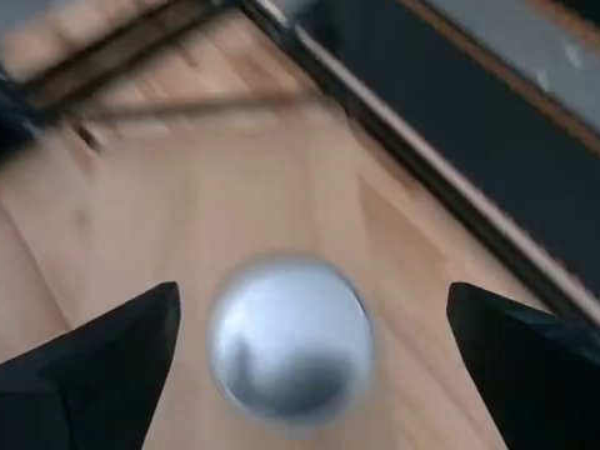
**Estimate how far from the lens the spot at (76, 260) is.**
431 mm

**closest to cam between the spot at (305, 103) and the spot at (155, 319)?**
the spot at (155, 319)

**How far is the spot at (206, 353) from the spot at (224, 74)?**
380 mm

